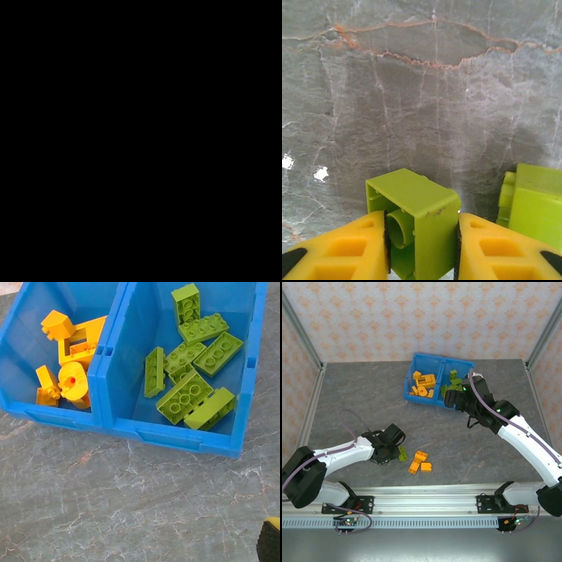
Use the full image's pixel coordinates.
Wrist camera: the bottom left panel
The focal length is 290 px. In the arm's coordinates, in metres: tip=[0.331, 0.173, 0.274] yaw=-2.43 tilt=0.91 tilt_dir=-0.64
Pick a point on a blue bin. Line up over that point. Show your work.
Blue bin: pixel (115, 405)
Spot straight below the gripper: (190, 547)
Offset right in the picture ≈ -0.066 m
Offset up in the picture ≈ 0.150 m
Picture right, in the arm's axes = (cos(yaw), sin(yaw)) = (cos(-2.43), sin(-2.43)) = (-0.757, -0.653)
Picture up, in the arm's axes = (-sin(yaw), cos(yaw)) = (0.653, -0.757)
Move = offset right × picture right + offset up × picture up = -0.066 × (-0.757, -0.653) + 0.150 × (0.653, -0.757) = (0.148, -0.070) m
New position = tip + move = (0.331, 0.173) + (0.148, -0.070) = (0.479, 0.103) m
Length of the move = √(0.148² + (-0.070)²) = 0.164 m
Lined up to begin with (within 0.02 m)? 0.164 ≥ 0.02, so no
